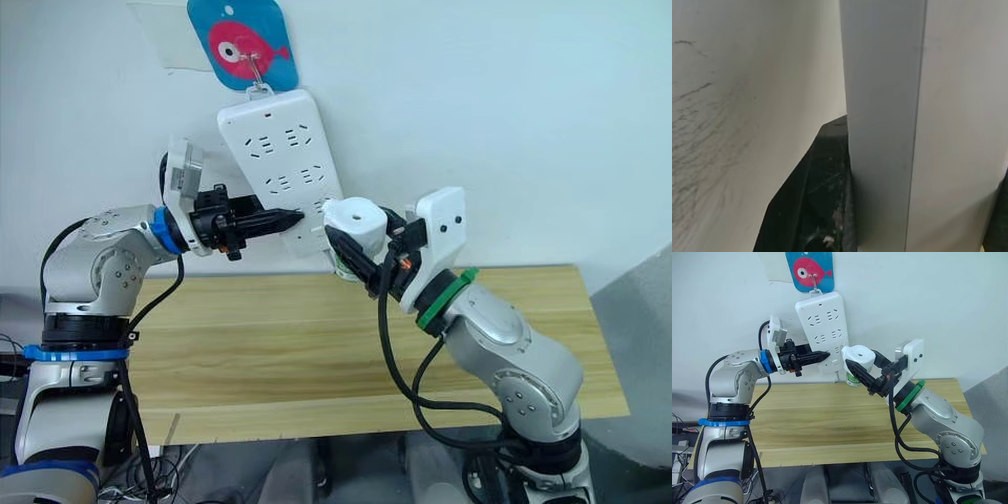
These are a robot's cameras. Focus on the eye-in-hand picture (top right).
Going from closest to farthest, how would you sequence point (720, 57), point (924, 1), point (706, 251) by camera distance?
1. point (924, 1)
2. point (720, 57)
3. point (706, 251)

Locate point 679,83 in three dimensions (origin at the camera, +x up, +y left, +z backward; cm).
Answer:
(0.7, 2.8, -6.8)

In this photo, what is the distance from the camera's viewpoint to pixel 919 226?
7.0 centimetres

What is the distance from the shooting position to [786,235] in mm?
61

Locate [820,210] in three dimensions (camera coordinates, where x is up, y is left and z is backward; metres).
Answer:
(-0.014, 0.003, -0.062)

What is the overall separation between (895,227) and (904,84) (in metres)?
0.031

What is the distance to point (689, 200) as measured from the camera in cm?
8.4

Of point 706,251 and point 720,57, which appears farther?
point 706,251

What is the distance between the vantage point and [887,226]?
2.85 inches

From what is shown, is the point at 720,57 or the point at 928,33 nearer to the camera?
the point at 928,33

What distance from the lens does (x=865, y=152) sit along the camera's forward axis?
0.064 metres

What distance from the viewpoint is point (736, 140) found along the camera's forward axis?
0.092 meters

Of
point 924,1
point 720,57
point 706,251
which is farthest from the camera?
point 706,251

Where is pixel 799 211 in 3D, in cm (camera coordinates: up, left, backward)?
(-1.4, 0.6, -6.3)

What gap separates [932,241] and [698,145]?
5.0cm

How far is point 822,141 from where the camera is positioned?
0.077 meters

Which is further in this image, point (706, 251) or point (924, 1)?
point (706, 251)

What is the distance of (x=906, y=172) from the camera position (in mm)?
63

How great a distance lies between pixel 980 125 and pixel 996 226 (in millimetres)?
24

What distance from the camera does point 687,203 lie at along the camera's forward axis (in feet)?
0.276

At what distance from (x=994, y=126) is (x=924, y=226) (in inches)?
0.95
